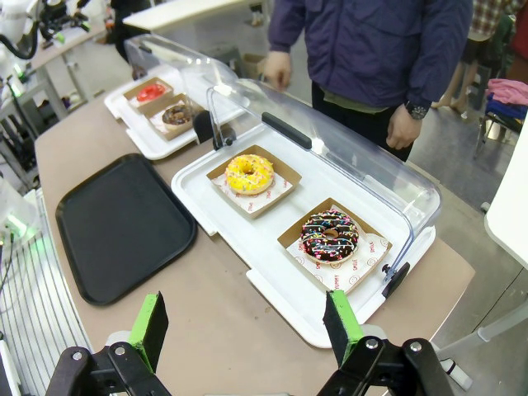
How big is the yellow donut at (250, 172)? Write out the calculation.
Physical span ≈ 9.1 cm
Edge pixels: (225, 174), (273, 174)
Span in the image = 273 − 225 = 48 px
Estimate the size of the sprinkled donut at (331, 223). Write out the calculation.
Physical span ≈ 9.1 cm
Edge pixels: (302, 245), (357, 228)
Span in the image = √((357 − 302)² + (245 − 228)²) = 58 px
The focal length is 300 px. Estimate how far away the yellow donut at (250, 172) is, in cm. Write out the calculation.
Distance from the camera = focal length × physical span / span in the image = 300 × 9.1 / 48 = 56.9 cm
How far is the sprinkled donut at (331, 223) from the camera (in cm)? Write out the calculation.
Distance from the camera = focal length × physical span / span in the image = 300 × 9.1 / 58 = 47.1 cm
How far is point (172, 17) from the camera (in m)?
1.274
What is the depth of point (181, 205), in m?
0.569
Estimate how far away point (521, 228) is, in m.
0.440
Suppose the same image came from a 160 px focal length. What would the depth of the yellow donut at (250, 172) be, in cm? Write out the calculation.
Distance from the camera = focal length × physical span / span in the image = 160 × 9.1 / 48 = 30.3 cm
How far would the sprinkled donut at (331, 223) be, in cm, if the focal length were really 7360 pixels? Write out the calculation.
Distance from the camera = focal length × physical span / span in the image = 7360 × 9.1 / 58 = 1154.8 cm
